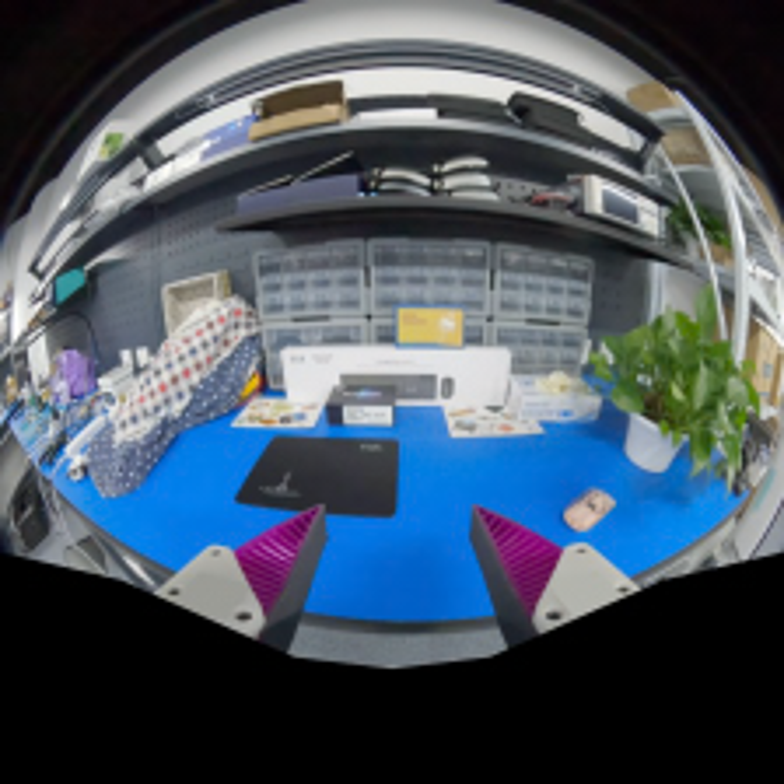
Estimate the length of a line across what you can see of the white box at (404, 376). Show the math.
Physical size ≈ 53.7 cm
Endpoints: (285, 376), (509, 376)
Apparent size = 509 - 285 = 224 px
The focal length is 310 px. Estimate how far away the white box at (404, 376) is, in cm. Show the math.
Distance from the camera = focal length * physical size / apparent size = 310 * 53.7 / 224 = 74.3 cm
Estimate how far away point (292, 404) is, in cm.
74.6
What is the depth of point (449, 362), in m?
0.68
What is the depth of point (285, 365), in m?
0.71
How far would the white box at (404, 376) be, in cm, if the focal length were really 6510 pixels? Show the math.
Distance from the camera = focal length * physical size / apparent size = 6510 * 53.7 / 224 = 1560.7 cm
